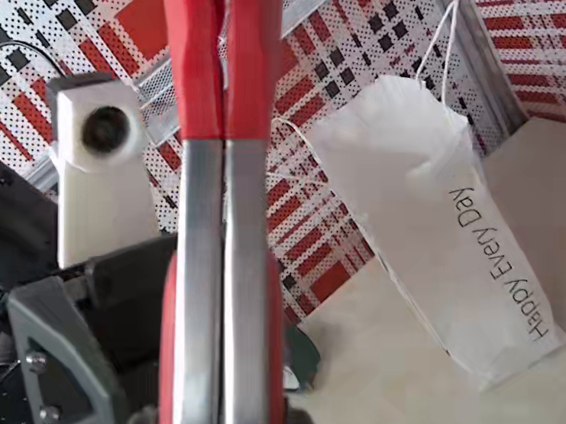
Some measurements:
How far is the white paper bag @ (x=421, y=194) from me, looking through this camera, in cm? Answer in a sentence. It's about 47.0 centimeters away.
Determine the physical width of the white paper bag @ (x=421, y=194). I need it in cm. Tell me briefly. Close to 11.2 centimeters.
